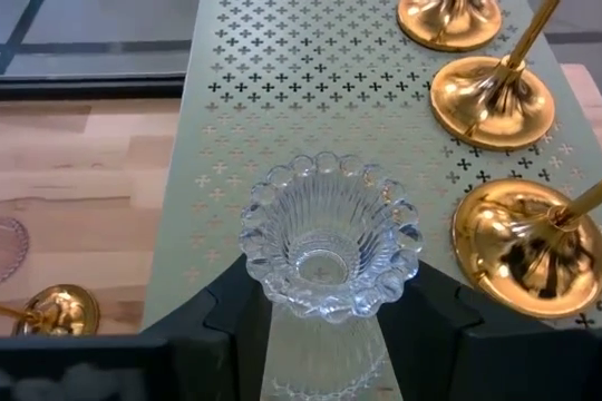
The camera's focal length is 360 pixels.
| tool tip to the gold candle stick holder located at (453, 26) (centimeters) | 19.9 |
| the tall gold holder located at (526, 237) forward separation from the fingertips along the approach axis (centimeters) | 4.2 |
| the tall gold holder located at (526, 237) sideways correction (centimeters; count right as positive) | +8.9 |
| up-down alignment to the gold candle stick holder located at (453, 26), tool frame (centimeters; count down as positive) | -7.8 |
